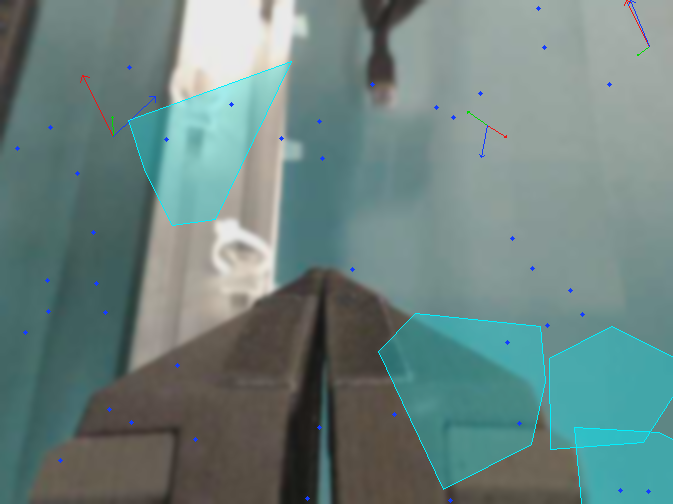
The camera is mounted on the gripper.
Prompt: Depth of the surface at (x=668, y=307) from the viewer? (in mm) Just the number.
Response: 421

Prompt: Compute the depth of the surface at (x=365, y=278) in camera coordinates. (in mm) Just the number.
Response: 400

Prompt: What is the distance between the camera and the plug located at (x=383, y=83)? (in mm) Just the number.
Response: 449

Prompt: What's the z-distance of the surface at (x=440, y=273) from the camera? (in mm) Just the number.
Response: 408

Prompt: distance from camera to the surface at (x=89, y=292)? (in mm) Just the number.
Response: 371

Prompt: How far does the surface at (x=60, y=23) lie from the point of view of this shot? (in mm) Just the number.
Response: 443

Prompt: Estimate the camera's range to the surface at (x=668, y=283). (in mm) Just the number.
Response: 428

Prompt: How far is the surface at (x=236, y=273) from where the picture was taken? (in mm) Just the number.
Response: 354

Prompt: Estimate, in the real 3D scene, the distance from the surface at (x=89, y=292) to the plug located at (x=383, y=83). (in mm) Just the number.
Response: 204

